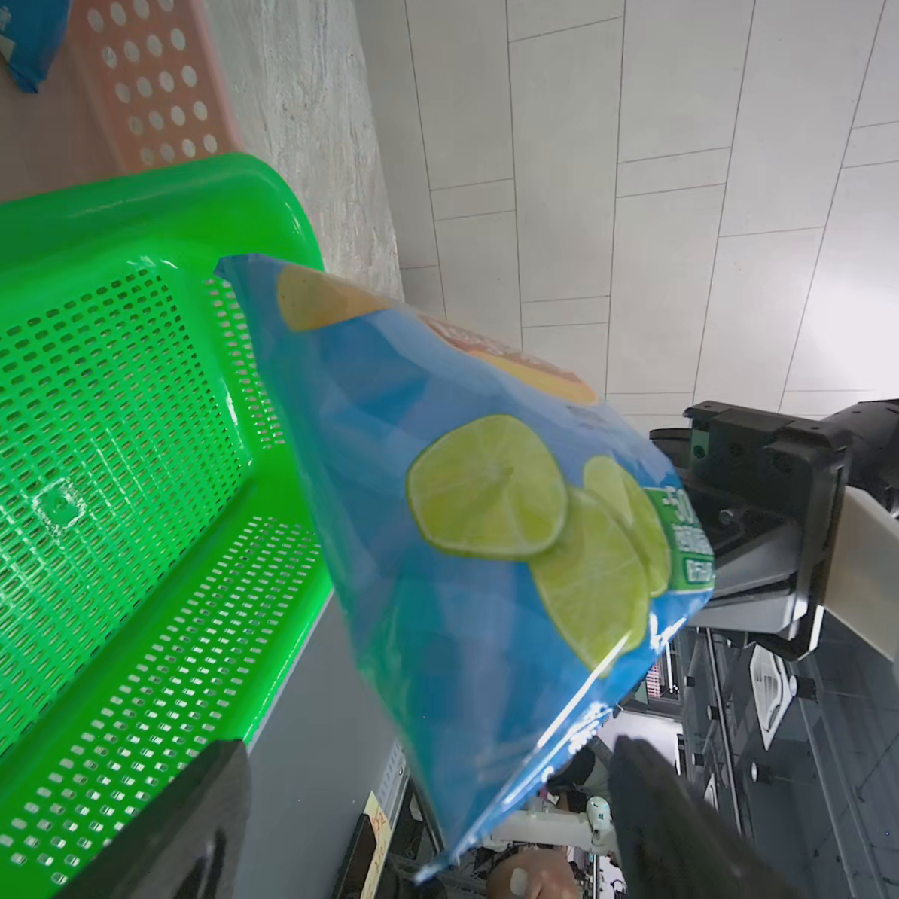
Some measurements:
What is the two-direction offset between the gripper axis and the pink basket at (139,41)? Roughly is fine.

Left: 16 cm, up: 15 cm.

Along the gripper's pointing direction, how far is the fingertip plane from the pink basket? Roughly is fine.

27 cm.

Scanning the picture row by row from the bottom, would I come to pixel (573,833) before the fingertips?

Yes.

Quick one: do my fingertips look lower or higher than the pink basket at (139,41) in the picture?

Lower.

